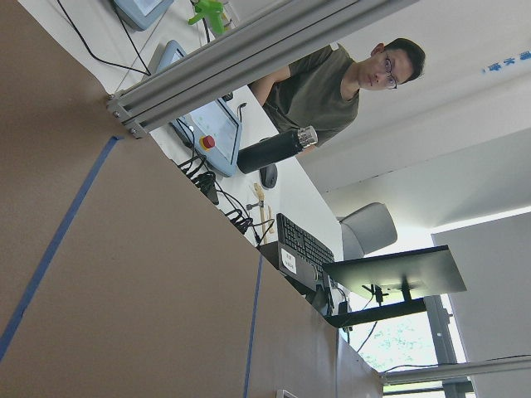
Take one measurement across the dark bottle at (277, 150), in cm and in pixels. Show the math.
Real size ~ 6.7 cm
Opposite edges: (272, 137), (281, 160)
Size in the image = sqrt((281 - 272)**2 + (160 - 137)**2) = 25 px
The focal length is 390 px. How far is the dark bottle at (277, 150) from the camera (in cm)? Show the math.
Depth = focal length * real size / size in the image = 390 * 6.7 / 25 = 104.5 cm
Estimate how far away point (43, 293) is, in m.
0.390
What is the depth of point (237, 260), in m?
0.732
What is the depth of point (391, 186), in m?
2.388
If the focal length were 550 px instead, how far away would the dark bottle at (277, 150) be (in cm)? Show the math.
Depth = focal length * real size / size in the image = 550 * 6.7 / 25 = 147.4 cm
